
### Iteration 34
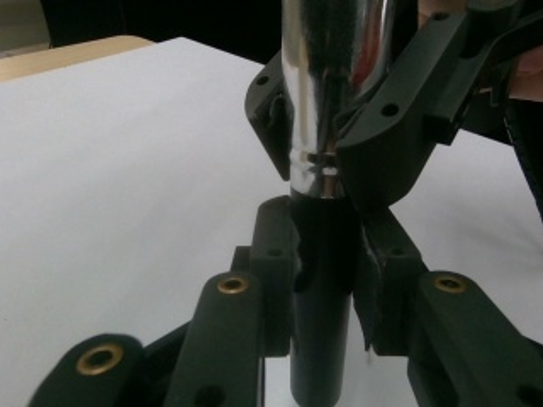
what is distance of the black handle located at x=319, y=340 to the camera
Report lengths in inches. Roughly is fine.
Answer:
4
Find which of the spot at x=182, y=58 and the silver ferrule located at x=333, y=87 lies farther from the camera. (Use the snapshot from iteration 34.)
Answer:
spot at x=182, y=58

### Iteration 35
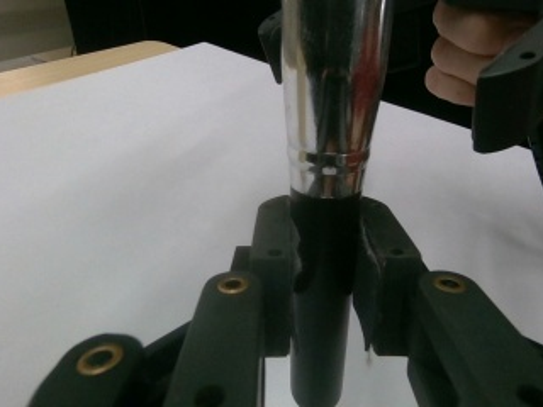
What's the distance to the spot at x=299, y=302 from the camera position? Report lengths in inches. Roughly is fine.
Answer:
4
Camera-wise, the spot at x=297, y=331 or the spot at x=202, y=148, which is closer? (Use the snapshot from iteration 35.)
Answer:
spot at x=297, y=331

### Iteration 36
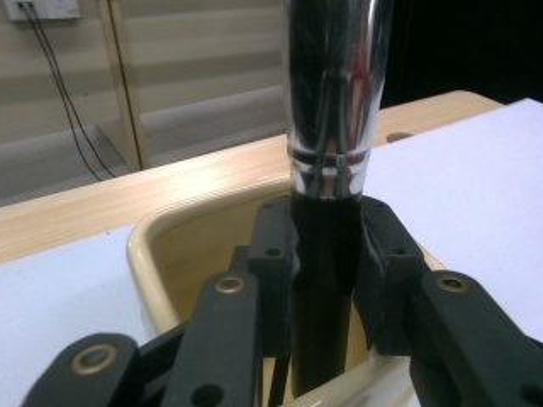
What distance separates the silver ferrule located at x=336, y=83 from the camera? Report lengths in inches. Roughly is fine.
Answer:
3
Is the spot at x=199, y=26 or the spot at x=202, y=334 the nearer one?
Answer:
spot at x=202, y=334

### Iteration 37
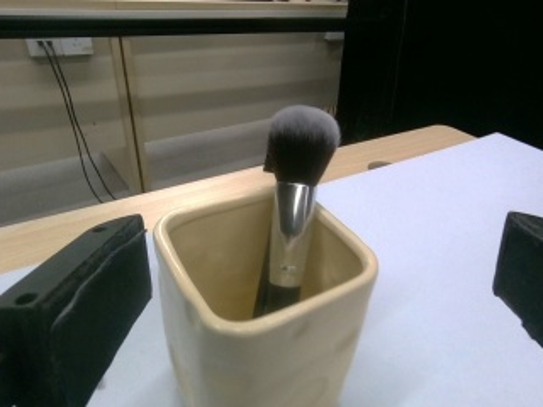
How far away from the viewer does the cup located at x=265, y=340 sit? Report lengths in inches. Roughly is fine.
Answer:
5
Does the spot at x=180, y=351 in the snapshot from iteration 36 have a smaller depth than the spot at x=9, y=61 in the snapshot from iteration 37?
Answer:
Yes
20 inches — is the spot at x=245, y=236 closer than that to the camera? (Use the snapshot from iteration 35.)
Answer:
Yes
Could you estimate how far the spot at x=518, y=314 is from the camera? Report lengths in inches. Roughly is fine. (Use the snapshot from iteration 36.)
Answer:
9
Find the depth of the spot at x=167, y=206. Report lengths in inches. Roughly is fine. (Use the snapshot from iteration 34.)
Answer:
10
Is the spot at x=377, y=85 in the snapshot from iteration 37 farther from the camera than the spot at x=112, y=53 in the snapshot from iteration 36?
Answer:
Yes
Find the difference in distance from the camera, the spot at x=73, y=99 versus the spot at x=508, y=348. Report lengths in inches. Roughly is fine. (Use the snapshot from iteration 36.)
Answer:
45
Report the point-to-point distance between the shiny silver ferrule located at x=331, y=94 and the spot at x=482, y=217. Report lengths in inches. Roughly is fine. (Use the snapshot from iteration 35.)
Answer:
12
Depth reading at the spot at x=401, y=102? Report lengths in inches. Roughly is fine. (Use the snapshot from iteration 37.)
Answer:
57
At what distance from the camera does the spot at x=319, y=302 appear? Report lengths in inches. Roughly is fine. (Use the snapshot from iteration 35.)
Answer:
4
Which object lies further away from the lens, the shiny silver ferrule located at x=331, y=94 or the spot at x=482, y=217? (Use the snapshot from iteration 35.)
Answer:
spot at x=482, y=217
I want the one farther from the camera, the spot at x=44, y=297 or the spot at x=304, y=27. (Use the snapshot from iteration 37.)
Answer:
spot at x=304, y=27
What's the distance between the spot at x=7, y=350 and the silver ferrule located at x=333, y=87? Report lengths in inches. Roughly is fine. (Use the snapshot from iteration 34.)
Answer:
7
